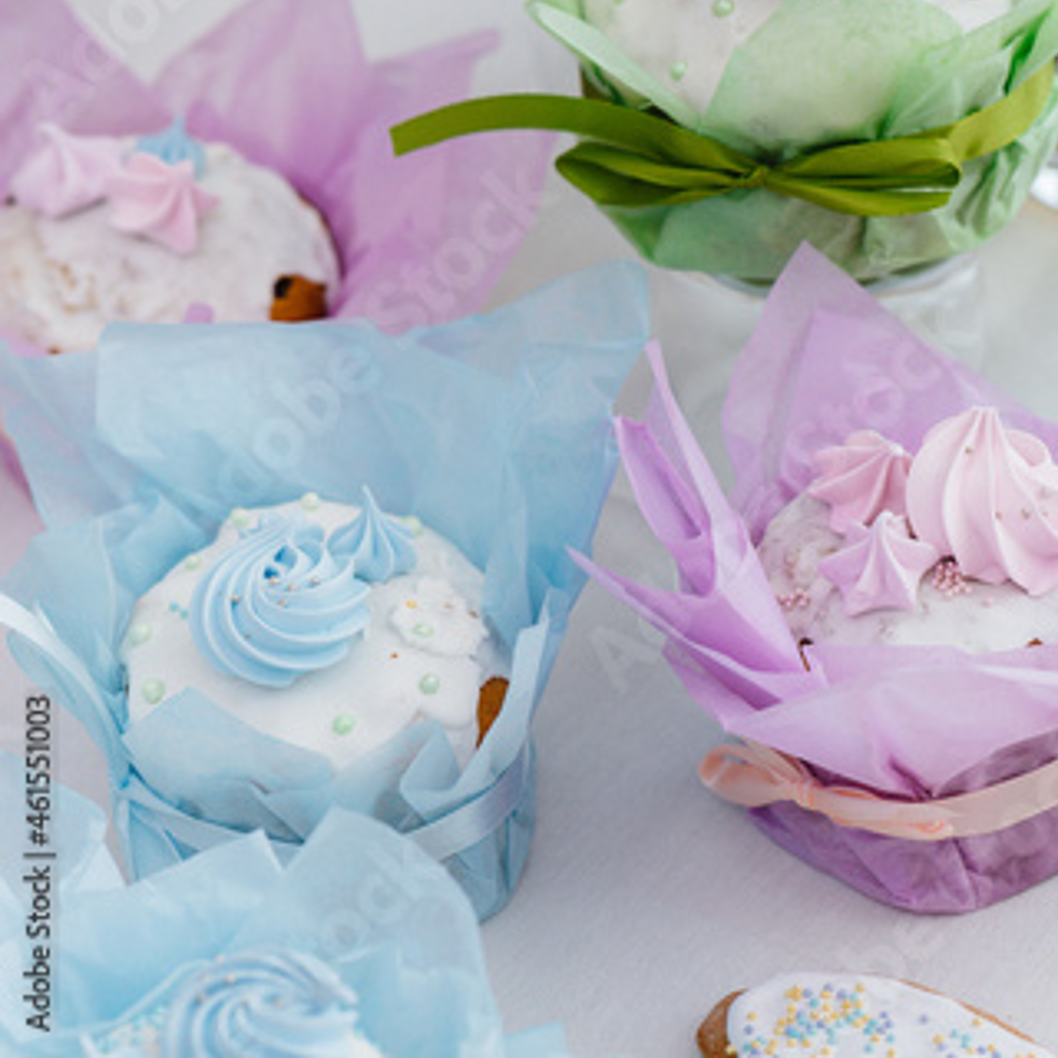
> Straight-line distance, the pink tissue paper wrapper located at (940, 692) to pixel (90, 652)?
19.6 centimeters
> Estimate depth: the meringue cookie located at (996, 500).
74.7 centimeters
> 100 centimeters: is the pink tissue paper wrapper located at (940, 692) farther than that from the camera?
no
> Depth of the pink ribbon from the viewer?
73.6 centimeters
